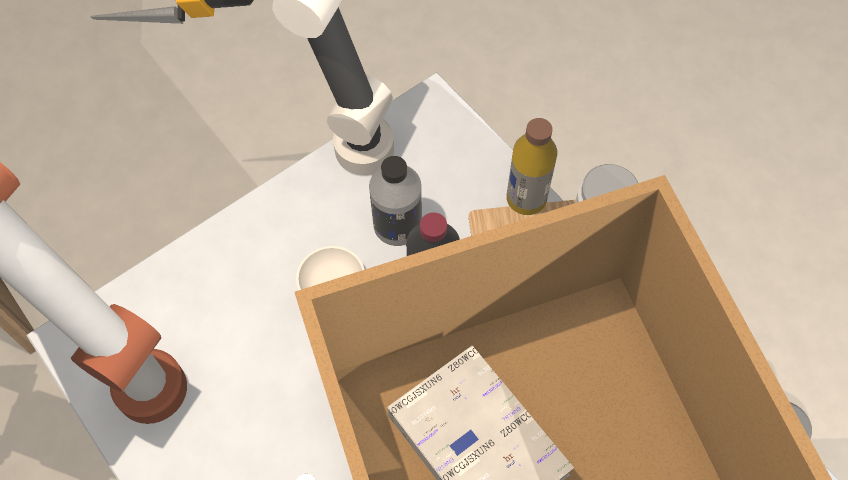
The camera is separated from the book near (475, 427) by 1.031 metres.
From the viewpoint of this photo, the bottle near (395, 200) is 1.088 metres away.
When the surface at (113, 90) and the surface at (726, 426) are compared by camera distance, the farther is the surface at (113, 90).
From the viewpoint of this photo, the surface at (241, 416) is 1.079 metres away.
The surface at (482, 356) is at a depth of 1.106 metres.
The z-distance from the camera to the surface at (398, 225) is 1.131 metres.
